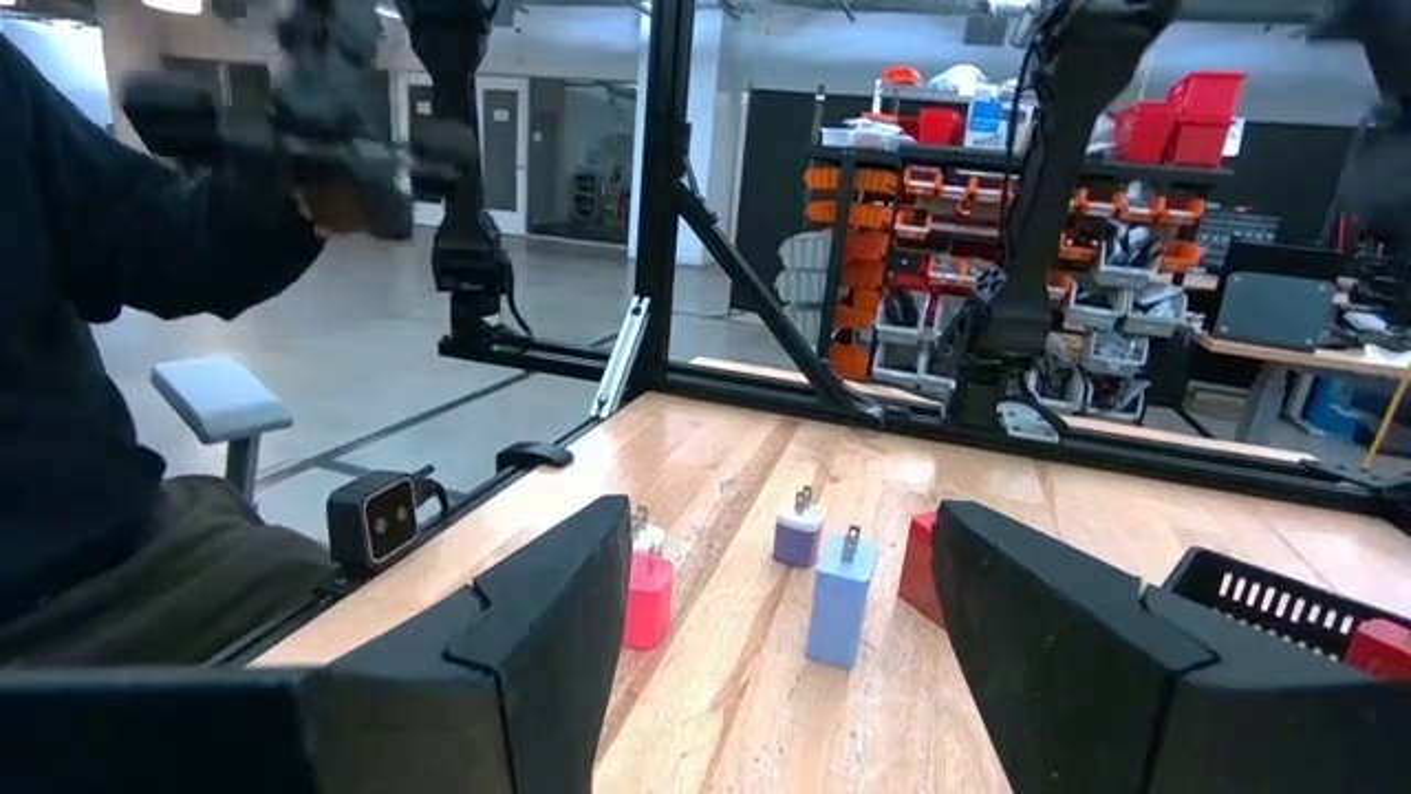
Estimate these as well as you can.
Query: What is the depth value of the red plug block seen at column 913, row 596?
(1) 276mm (2) 447mm
Result: 2
Query: Give me the depth of the basket seen at column 1315, row 618.
(1) 395mm (2) 236mm
Result: 1
Query: How far away does the pale blue block seen at column 841, row 576 sit from the point where this was shot?
(1) 374mm (2) 203mm
Result: 1
Query: 10mm of clearance, enough for the pale blue block seen at column 841, row 576?
(1) No (2) Yes
Result: 1
